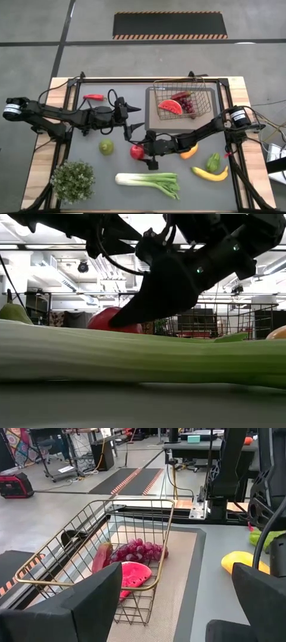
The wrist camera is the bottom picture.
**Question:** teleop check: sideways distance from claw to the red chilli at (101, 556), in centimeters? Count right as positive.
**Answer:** -14.8

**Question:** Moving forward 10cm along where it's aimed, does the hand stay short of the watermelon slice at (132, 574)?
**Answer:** yes

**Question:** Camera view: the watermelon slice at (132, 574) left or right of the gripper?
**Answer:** left

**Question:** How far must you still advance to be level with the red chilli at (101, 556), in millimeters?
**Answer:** 302

